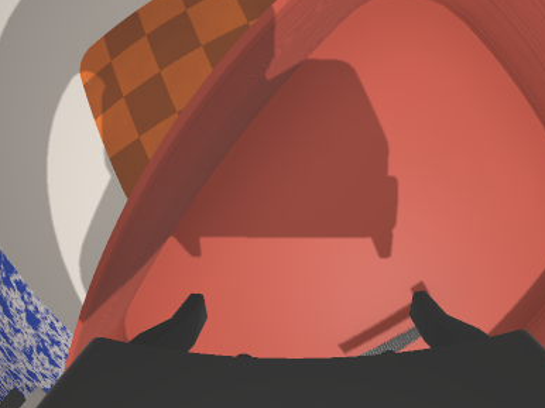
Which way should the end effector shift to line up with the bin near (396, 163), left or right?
right
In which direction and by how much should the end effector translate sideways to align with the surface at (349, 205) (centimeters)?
right by 2.0 centimeters
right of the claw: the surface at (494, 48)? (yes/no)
yes
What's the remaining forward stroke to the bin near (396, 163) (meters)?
0.031 meters
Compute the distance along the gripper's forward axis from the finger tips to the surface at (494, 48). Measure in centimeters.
2.6 centimeters
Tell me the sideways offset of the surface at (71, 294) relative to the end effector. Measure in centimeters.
left by 17.4 centimeters
